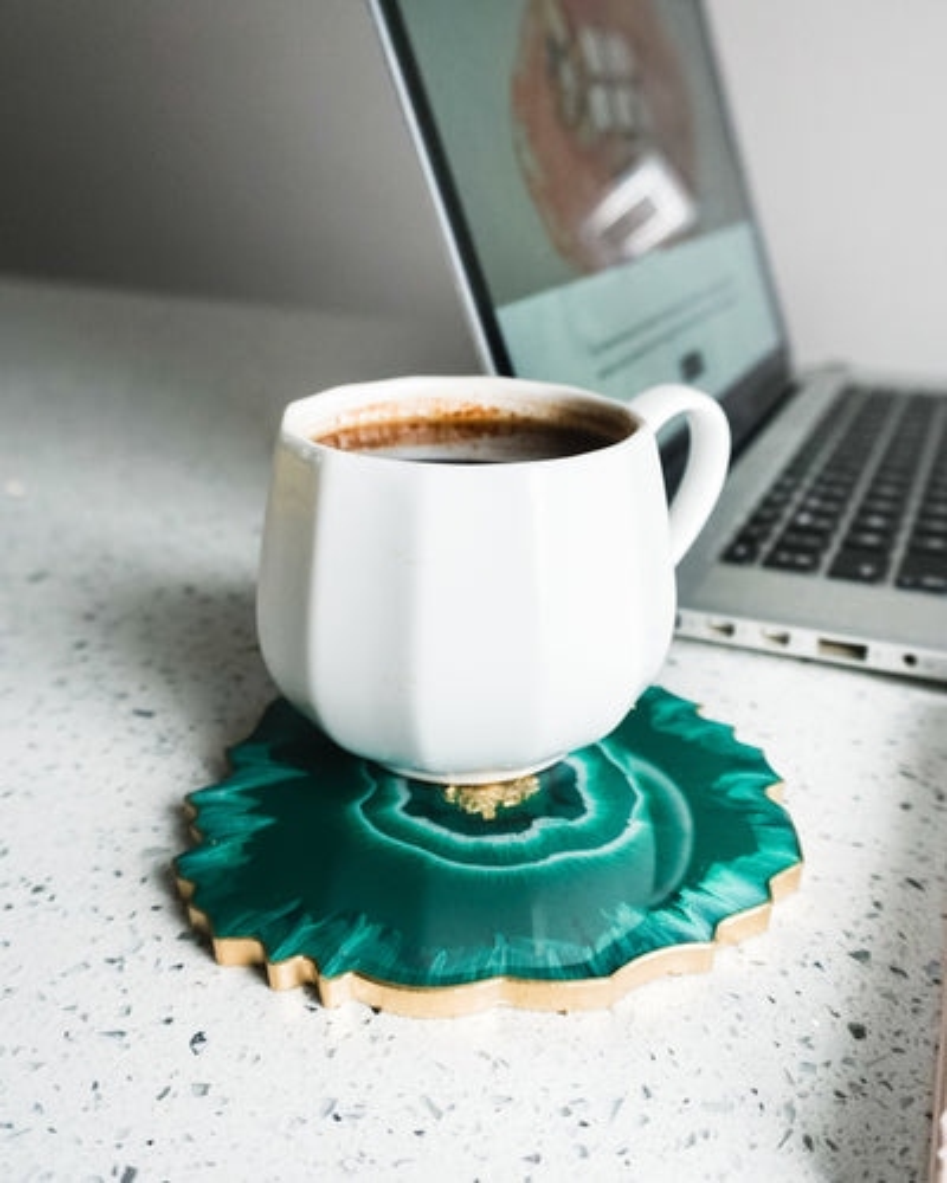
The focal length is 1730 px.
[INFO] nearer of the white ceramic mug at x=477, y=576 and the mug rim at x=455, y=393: The white ceramic mug.
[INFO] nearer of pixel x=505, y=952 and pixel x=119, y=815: Pixel x=505, y=952.
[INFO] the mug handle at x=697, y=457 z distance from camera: 39.8 cm.
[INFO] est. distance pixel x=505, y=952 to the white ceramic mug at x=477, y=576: 7.3 cm.
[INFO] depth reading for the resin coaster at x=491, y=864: 34.9 cm.
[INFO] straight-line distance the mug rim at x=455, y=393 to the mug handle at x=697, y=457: 5.8 cm.
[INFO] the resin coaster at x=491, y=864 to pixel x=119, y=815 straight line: 8.9 cm.
